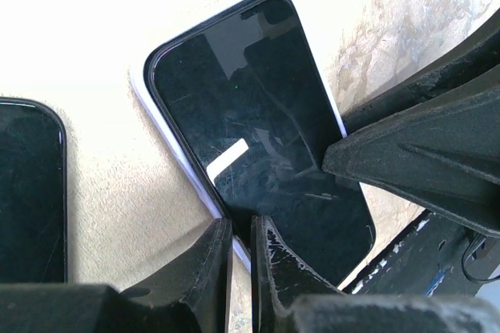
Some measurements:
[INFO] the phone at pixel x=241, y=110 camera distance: 14 cm
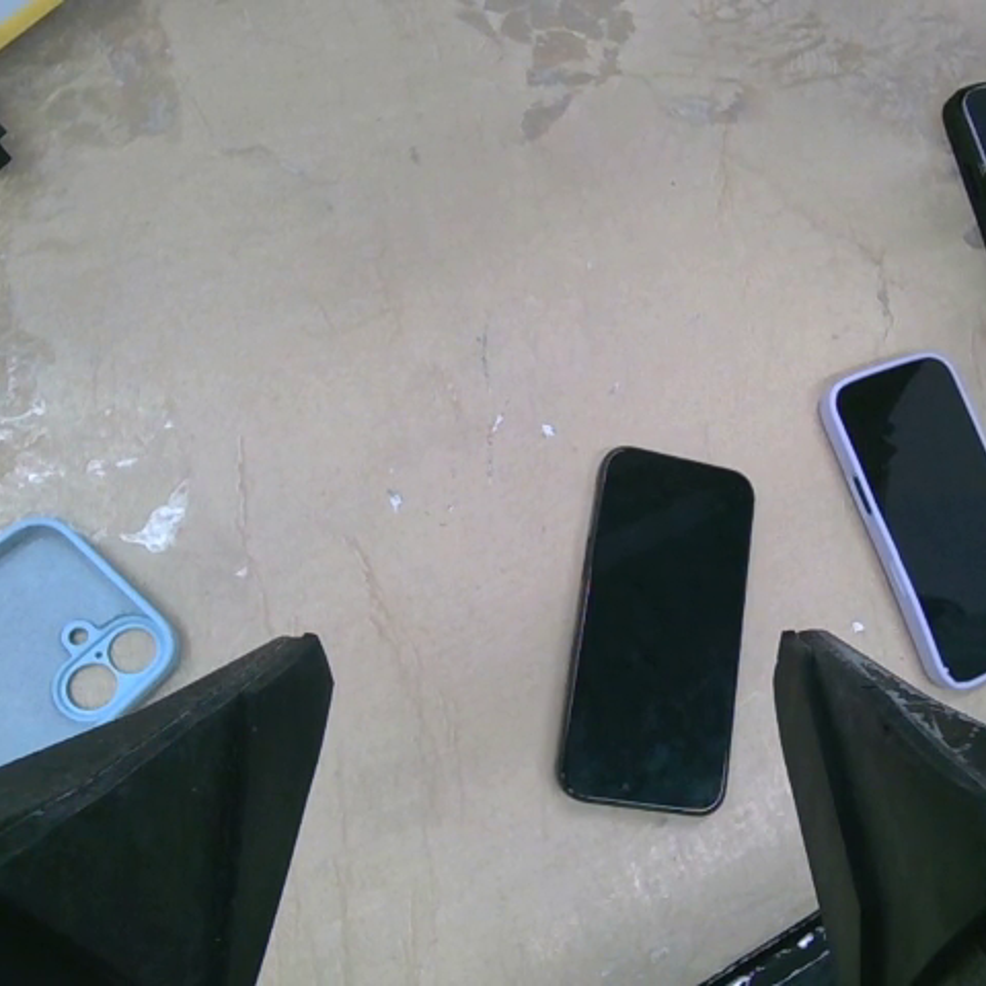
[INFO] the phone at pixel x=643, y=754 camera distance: 35 cm
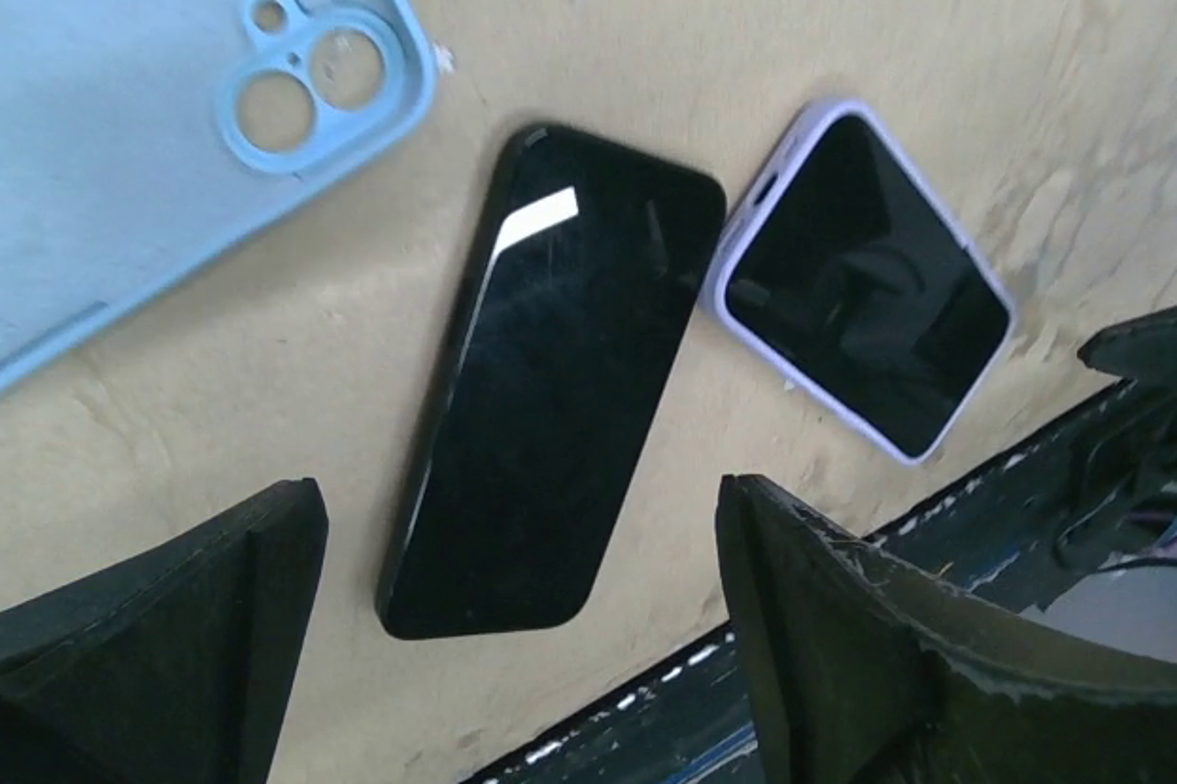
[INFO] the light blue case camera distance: 14 cm
